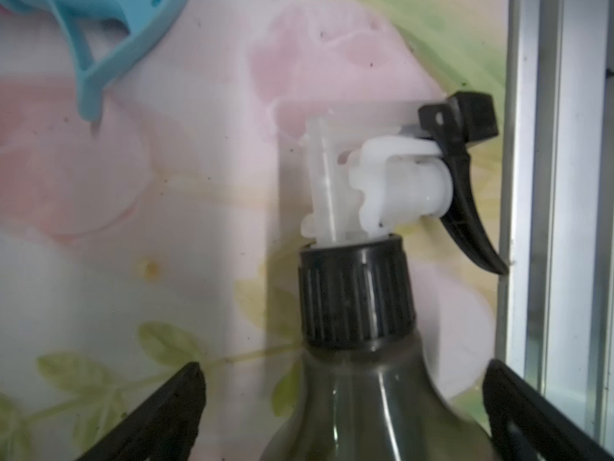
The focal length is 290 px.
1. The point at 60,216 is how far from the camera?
11.3cm
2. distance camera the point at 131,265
11.5cm
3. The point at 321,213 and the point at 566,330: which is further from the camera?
The point at 566,330
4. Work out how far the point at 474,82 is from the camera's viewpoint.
10.5cm
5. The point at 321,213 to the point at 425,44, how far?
8.0cm
